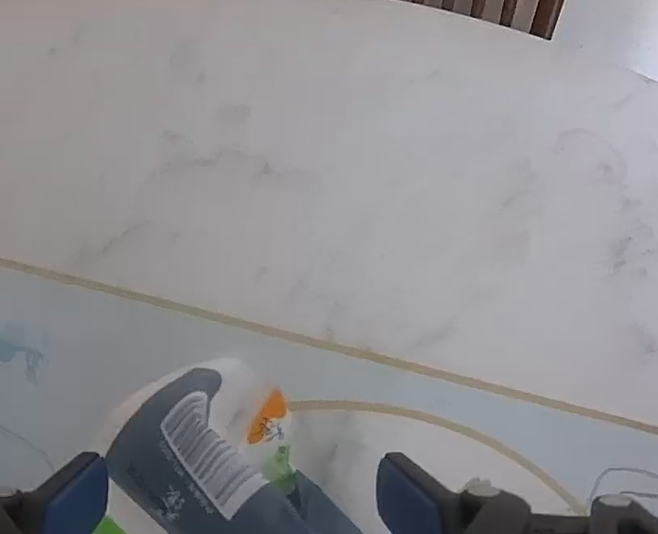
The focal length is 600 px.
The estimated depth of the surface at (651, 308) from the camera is 0.267 meters.
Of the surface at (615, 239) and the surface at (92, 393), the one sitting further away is the surface at (615, 239).
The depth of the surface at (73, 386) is 0.218 meters.
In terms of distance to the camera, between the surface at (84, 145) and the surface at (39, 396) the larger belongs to the surface at (84, 145).
